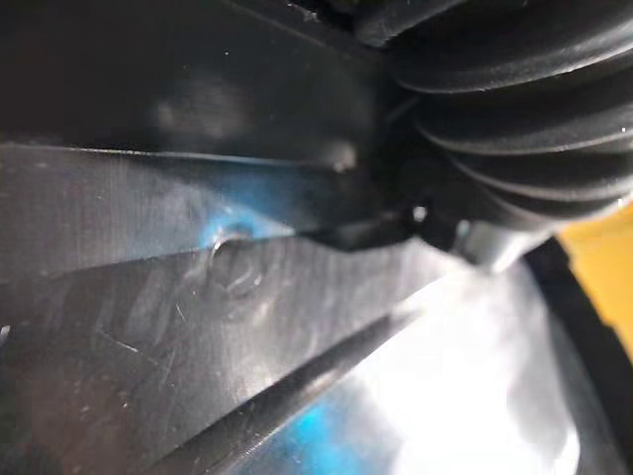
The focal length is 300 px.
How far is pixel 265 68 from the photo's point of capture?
0.205 ft

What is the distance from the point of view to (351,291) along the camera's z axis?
0.315 feet

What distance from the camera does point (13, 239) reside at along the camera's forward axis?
0.150 feet

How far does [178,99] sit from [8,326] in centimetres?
4.5

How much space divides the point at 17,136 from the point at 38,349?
3.5 cm

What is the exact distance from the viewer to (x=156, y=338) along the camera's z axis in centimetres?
5.9

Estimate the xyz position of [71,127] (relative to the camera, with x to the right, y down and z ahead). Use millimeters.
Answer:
(-44, -21, 52)

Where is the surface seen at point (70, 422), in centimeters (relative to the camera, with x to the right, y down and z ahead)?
(-4.2, 2.8, 4.8)

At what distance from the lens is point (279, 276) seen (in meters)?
0.083

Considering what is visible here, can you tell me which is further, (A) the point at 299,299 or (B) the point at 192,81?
(A) the point at 299,299

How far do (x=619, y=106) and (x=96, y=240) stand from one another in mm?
89

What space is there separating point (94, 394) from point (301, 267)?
5.3 centimetres

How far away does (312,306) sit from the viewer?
0.087 meters

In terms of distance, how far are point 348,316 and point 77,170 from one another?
7.3cm

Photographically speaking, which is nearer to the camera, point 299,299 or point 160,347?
point 160,347

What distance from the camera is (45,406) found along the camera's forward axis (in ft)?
0.148

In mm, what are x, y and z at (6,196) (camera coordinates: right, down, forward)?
(-50, -8, 46)

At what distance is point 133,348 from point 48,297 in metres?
0.016

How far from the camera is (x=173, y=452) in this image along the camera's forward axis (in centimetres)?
6.0

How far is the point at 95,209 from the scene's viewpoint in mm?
55
